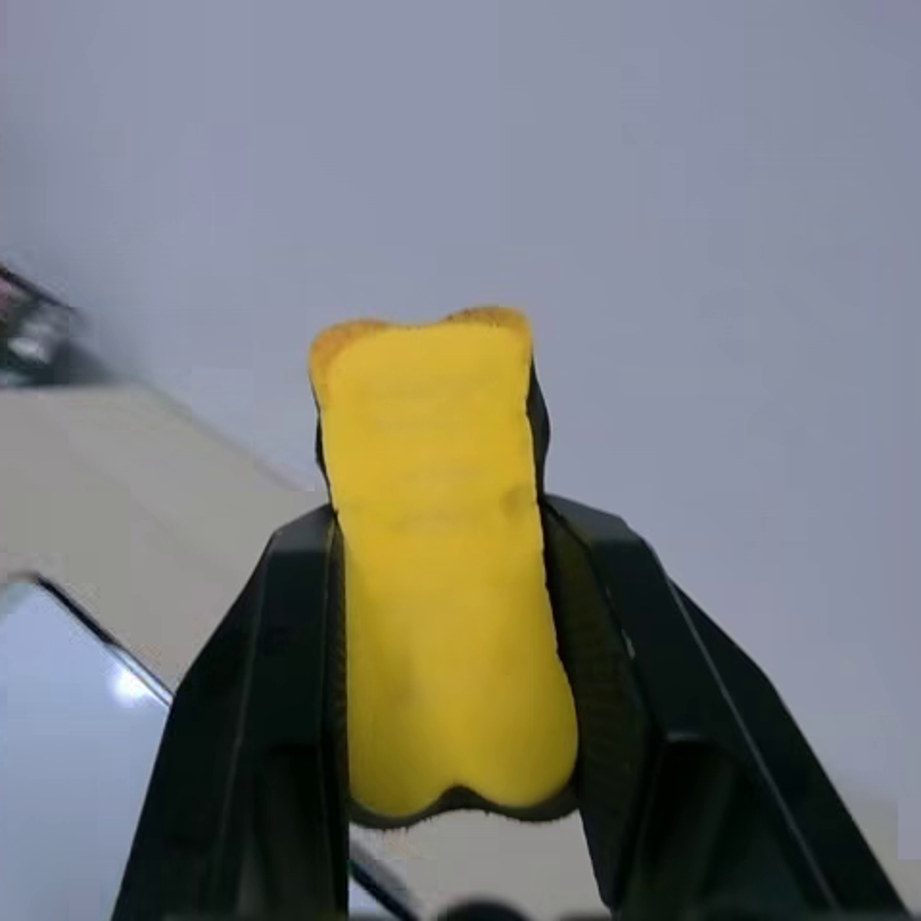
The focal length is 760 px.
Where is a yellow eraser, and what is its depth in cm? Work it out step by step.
Pixel: (444, 578)
Edges: (422, 324), (467, 794)
Apparent size = √((467 − 422)² + (794 − 324)²) = 472 px
Actual size ≈ 5.7 cm
Distance from the camera = focal length × actual size / apparent size = 760 × 5.7 / 472 = 9.2 cm
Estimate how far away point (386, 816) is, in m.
0.078
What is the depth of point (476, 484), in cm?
9.0
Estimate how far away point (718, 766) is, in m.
0.062
